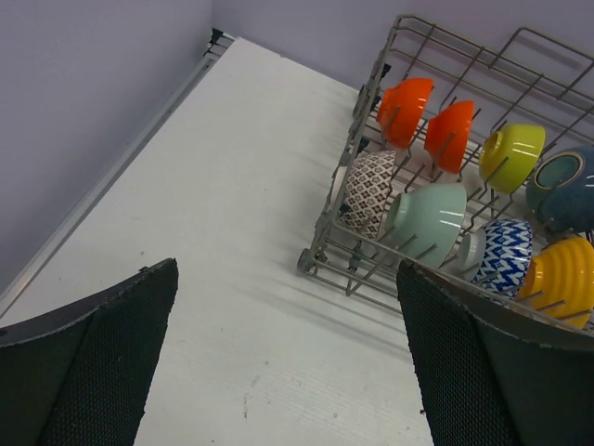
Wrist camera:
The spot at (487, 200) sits 0.611 m from the camera.
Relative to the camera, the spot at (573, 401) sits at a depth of 0.057 m.
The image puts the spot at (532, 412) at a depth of 0.066 m.
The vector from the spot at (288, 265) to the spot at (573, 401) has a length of 0.415 m.
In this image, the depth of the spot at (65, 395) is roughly 0.077 m.
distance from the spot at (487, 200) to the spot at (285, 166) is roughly 0.349 m
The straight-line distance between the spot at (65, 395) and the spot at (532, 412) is 0.094 m.
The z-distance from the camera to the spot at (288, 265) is 0.466 m.
